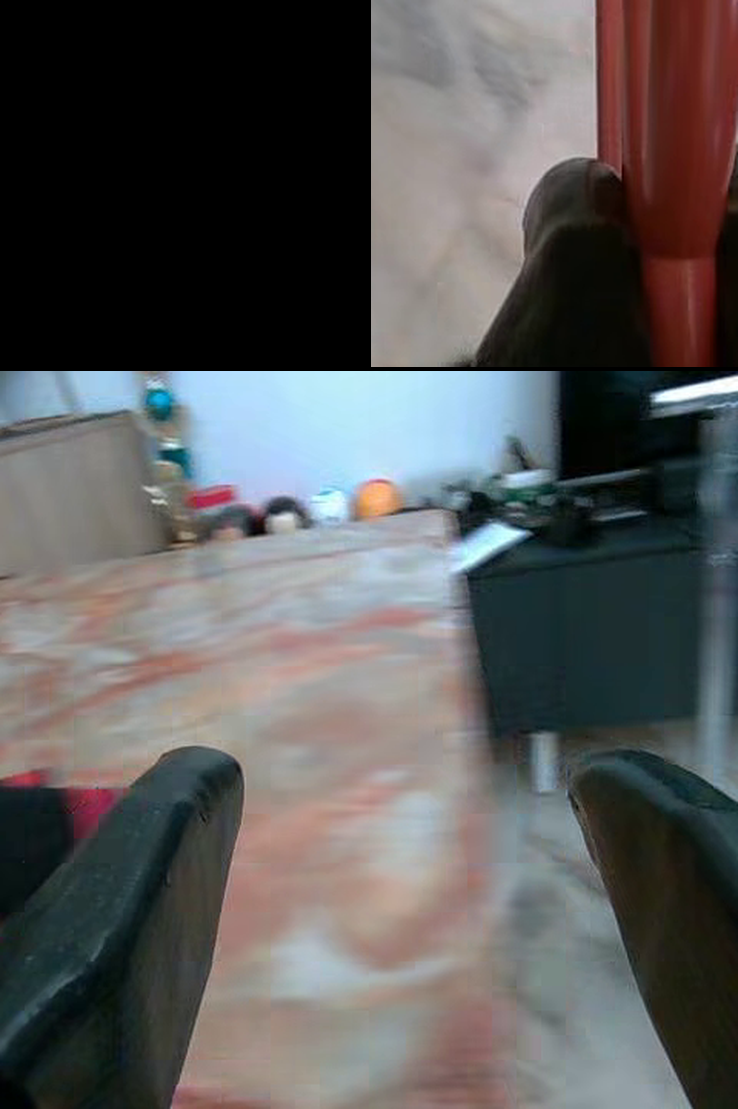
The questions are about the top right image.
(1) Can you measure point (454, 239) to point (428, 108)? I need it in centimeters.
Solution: The distance is about 13.2cm.
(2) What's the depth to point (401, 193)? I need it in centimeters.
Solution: Depth: 64.8cm.
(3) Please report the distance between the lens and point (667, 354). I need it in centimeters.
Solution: 6.4cm from the camera.
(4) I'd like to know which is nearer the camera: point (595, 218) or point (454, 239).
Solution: Pretty sure it's point (595, 218).
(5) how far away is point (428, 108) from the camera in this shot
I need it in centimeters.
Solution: About 65.9cm from the camera.
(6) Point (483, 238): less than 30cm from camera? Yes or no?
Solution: No
